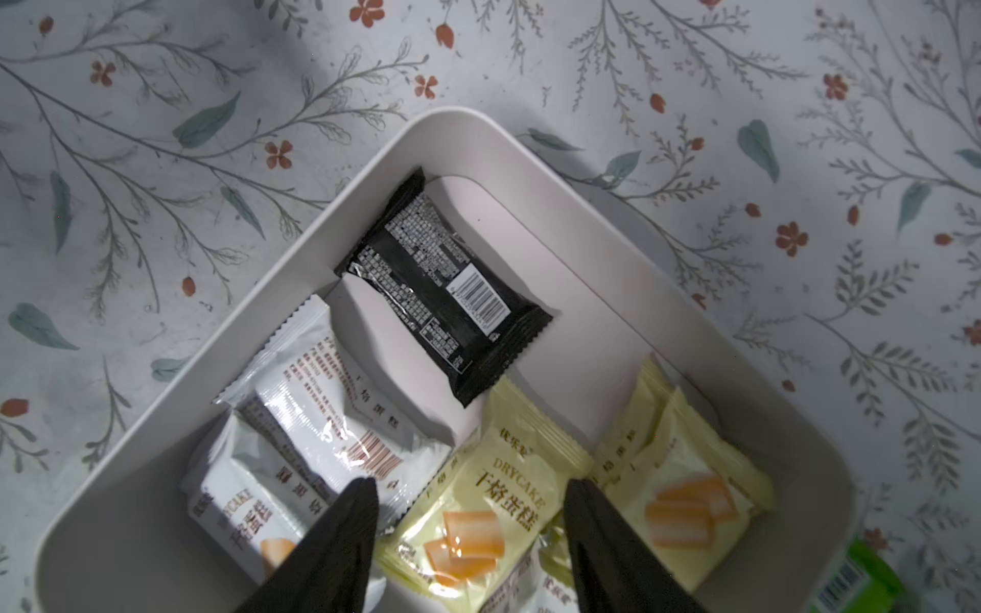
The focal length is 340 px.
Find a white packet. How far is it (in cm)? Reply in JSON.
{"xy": [345, 426], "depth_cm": 13.2}
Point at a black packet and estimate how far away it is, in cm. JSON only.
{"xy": [468, 317], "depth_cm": 14.6}
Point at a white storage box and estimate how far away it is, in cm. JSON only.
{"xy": [124, 556], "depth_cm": 11.1}
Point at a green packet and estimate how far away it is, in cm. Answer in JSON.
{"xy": [863, 588], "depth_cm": 14.9}
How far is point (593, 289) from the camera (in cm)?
16.4
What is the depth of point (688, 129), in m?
0.177
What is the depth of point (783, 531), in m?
0.120
